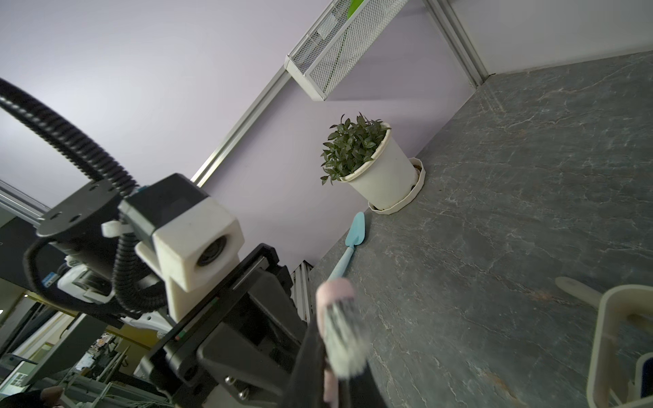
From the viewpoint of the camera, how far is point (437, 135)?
598 millimetres

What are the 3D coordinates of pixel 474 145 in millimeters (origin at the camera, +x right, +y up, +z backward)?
(303, 102, -474)

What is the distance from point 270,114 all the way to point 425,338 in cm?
54.6

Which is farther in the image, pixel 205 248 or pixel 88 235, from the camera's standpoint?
pixel 88 235

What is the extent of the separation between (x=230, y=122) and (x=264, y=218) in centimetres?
25.7

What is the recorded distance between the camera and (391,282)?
1.382 feet

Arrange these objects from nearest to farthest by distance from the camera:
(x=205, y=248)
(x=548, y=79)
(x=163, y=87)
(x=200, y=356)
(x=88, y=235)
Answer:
(x=205, y=248), (x=200, y=356), (x=88, y=235), (x=548, y=79), (x=163, y=87)

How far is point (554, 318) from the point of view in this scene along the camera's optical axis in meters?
0.234

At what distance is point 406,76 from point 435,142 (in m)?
0.186

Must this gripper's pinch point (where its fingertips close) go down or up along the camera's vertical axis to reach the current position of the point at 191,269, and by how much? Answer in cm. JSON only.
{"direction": "up", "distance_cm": 2.3}

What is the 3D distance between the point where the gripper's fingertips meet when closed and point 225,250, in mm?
59

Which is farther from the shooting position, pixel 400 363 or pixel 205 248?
pixel 400 363

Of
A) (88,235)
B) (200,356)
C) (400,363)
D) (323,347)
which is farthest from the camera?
(400,363)

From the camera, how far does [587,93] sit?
0.354m

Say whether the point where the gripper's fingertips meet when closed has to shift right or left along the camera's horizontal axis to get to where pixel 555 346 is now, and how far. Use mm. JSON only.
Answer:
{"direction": "right", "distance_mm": 220}

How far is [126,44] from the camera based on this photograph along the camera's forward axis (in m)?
0.495

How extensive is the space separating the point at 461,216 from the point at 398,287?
0.158 m

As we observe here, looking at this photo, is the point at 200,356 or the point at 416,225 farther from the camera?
the point at 416,225

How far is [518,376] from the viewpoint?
0.229 metres

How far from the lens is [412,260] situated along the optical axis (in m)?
0.416

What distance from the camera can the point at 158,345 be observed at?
131mm

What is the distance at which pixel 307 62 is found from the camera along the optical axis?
21.26 inches

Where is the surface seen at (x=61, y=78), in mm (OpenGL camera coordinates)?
(-580, 242, -496)

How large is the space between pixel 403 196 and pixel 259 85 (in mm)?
424

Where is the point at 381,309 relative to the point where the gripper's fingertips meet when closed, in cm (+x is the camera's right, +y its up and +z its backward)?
(9.3, -13.3, -30.8)

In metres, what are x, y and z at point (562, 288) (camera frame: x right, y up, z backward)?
(0.249, -0.090, -0.243)

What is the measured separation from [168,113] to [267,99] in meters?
0.238
